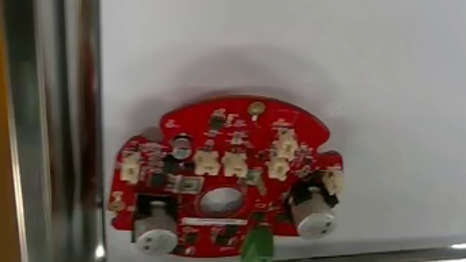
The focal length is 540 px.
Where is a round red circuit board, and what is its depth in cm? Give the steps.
Position in the image: (213, 174)
Endpoints: (113, 211), (322, 145)
Apparent size = sqrt((322 - 113)^2 + (211 - 145)^2) = 219 px
Actual size ≈ 8.7 cm
Depth = focal length * actual size / apparent size = 540 * 8.7 / 219 = 21.5 cm
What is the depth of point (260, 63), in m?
0.201
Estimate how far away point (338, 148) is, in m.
0.224
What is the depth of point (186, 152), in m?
0.195
